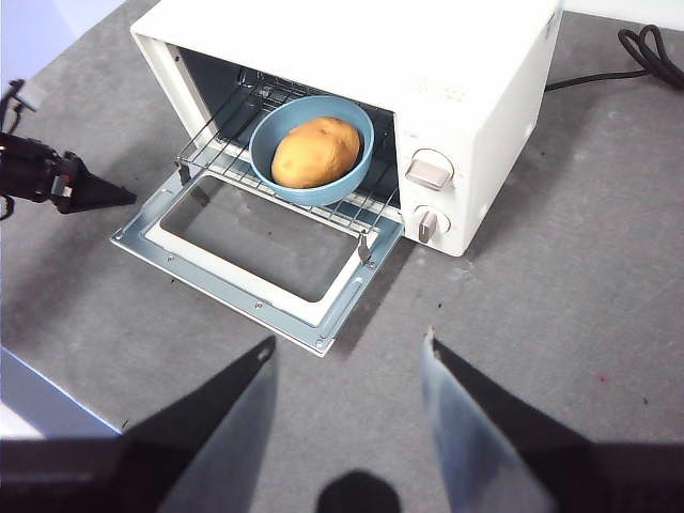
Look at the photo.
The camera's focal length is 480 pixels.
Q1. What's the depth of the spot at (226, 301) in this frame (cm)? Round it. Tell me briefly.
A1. The camera is separated from the spot at (226, 301) by 49 cm.

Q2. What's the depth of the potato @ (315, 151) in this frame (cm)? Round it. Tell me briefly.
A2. The camera is separated from the potato @ (315, 151) by 44 cm.

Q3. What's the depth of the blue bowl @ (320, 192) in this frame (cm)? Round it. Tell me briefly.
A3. The camera is separated from the blue bowl @ (320, 192) by 43 cm.

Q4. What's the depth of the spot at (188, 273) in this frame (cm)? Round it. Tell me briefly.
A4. The camera is separated from the spot at (188, 273) by 52 cm.

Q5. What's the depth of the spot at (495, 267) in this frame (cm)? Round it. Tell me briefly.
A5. The camera is separated from the spot at (495, 267) by 51 cm.

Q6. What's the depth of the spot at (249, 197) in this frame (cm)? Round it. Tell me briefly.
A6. The camera is separated from the spot at (249, 197) by 61 cm.

